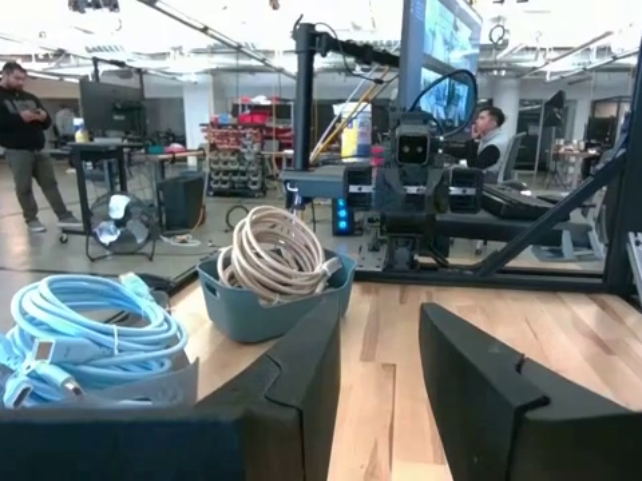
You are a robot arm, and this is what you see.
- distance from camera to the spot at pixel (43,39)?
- around 434.4 centimeters
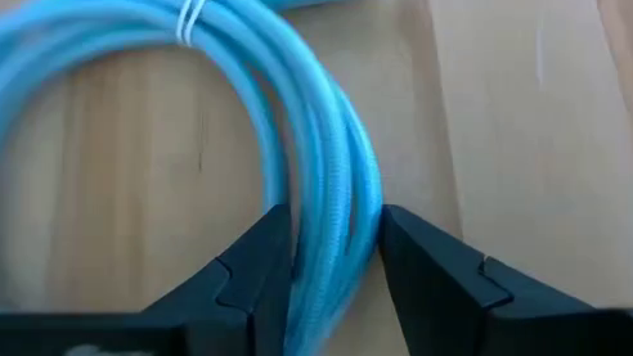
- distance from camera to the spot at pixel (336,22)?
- around 11.7 centimeters
